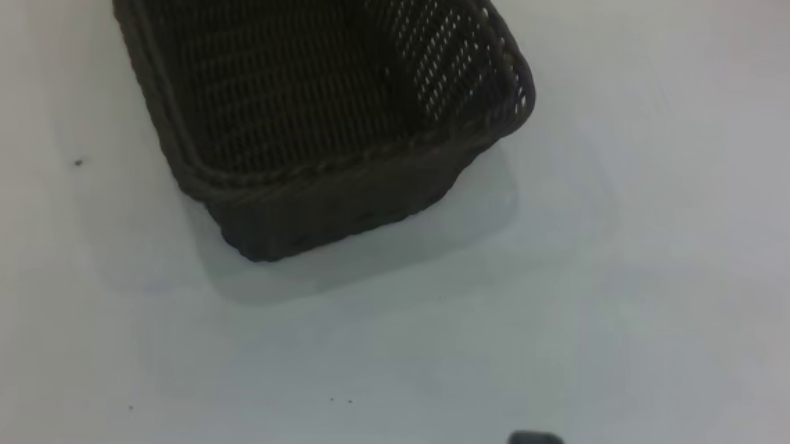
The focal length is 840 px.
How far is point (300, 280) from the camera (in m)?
0.492
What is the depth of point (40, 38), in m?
0.583
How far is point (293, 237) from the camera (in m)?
0.465
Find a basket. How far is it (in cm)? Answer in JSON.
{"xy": [333, 214], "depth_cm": 45.3}
